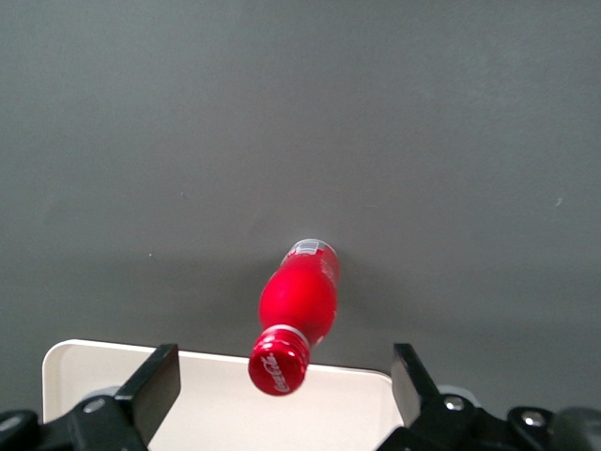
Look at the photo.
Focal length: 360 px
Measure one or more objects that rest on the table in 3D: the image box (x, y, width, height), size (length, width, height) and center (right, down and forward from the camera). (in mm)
1. red bottle: [248, 240, 91, 156], [47, 42, 183], [2, 43, 258] mm

